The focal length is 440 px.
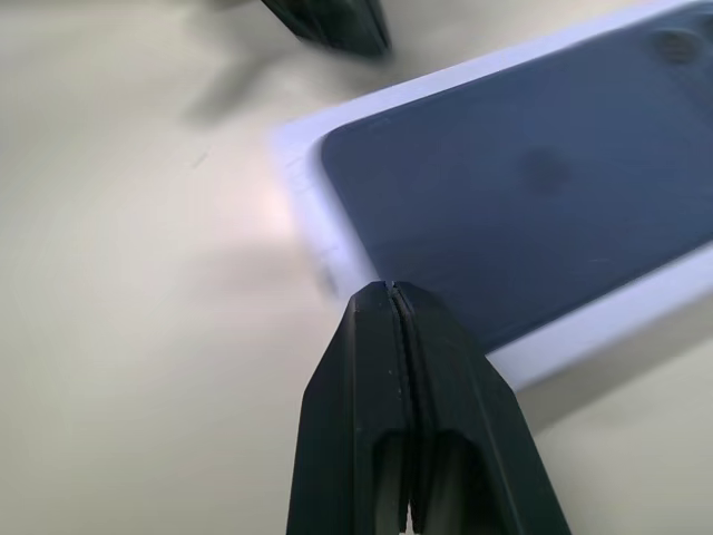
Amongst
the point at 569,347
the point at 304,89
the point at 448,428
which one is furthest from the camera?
the point at 304,89

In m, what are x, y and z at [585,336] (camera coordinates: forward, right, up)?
(0.105, 0.057, -0.017)

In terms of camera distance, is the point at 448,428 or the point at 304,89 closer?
the point at 448,428

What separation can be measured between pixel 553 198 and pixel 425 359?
7.0 centimetres

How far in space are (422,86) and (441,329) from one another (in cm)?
8.5

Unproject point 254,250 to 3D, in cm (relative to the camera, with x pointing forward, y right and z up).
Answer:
(14.8, -3.2, 0.6)

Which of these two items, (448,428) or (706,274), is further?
(706,274)

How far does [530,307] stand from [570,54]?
3.36 inches

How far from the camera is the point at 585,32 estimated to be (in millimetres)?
139

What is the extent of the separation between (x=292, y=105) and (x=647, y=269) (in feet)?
0.449

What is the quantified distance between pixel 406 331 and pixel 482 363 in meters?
0.013

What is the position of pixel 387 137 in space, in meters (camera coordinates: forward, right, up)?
(0.115, 0.010, 0.034)

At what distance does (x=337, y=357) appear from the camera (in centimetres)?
7.1

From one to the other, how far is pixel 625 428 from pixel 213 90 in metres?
0.189

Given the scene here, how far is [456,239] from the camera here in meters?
0.102

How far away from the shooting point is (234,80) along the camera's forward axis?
0.186 m

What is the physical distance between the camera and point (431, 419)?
59mm

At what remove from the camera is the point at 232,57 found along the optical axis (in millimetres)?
192

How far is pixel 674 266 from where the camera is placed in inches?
4.33

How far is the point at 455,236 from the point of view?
0.102 meters

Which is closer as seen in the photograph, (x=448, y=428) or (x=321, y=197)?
(x=448, y=428)

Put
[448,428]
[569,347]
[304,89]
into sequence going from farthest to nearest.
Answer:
[304,89]
[569,347]
[448,428]

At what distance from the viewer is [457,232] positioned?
0.336ft
